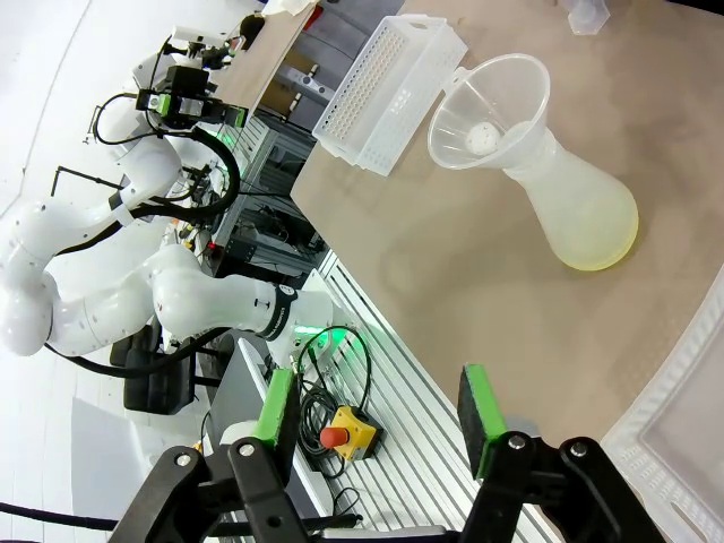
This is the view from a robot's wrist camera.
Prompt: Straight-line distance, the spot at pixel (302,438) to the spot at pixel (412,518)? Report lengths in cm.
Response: 33.3

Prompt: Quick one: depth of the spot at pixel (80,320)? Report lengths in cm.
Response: 62.9

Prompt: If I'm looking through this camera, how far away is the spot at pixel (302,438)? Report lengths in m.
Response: 0.861

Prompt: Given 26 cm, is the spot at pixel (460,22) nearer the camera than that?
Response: no

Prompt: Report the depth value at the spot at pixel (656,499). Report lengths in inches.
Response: 8.5

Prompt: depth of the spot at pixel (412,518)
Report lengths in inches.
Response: 24.3

